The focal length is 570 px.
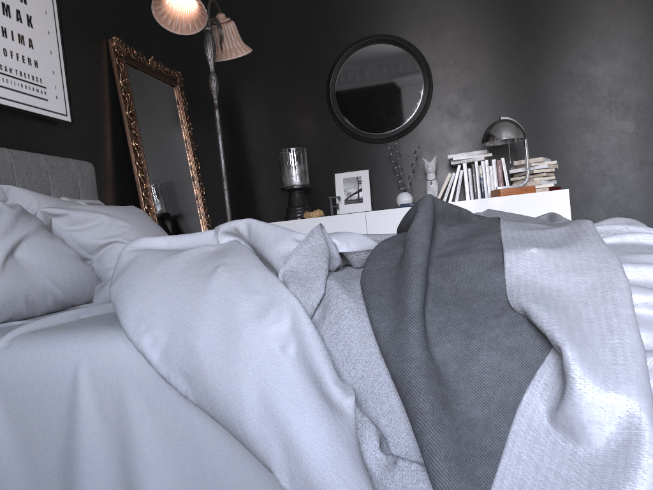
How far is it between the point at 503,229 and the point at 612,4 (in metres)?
4.17

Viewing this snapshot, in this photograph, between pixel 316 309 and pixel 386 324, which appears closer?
pixel 386 324

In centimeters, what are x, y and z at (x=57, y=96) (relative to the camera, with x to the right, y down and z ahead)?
(-148, -88, 311)

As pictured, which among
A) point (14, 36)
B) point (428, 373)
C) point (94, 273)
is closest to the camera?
point (428, 373)

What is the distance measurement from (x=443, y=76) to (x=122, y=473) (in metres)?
4.30

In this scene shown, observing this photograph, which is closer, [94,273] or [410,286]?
[410,286]

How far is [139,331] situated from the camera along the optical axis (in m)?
1.26

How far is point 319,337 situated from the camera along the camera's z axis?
109 centimetres

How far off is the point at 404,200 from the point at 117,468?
11.7 feet

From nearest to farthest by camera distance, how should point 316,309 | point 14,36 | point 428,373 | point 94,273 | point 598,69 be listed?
point 428,373 → point 316,309 → point 94,273 → point 14,36 → point 598,69

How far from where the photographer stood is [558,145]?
464 centimetres

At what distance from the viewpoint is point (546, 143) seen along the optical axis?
4.66 metres

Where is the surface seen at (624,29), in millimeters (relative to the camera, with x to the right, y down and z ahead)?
(2365, -1797, 4485)

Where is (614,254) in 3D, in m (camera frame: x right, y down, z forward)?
(0.55, 0.00, 1.07)

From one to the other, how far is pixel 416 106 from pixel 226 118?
1739mm

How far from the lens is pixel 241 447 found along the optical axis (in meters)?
1.22

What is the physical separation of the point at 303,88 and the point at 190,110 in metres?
1.01

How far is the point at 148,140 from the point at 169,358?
309cm

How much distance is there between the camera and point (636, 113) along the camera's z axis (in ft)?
14.8

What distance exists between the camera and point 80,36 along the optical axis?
3443 mm

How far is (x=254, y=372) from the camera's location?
109 cm

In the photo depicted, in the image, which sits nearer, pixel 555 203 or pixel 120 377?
pixel 120 377

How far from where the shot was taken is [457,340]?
3.31 ft
